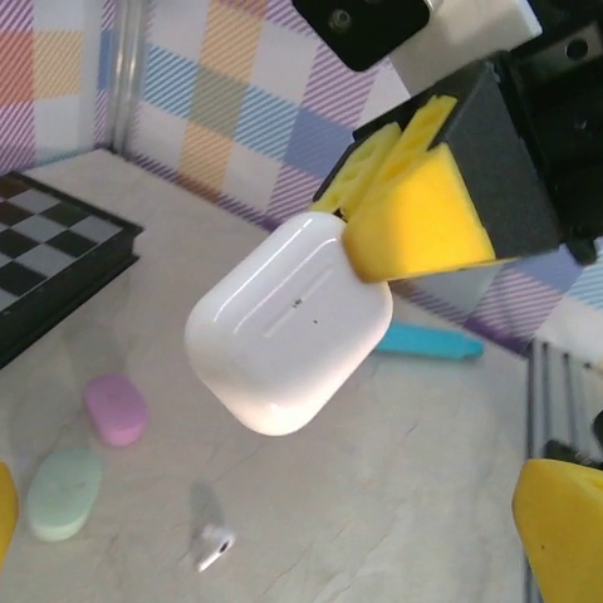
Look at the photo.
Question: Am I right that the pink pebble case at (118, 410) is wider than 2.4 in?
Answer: no

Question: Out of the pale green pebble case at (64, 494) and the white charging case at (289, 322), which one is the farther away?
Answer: The pale green pebble case is farther.

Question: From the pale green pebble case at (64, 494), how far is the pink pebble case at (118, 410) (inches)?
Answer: The distance is about 3.0 in.

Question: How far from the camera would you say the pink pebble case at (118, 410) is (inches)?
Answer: Estimated at 14.8 in.

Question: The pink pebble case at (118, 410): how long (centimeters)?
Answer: 6.0 cm, roughly.

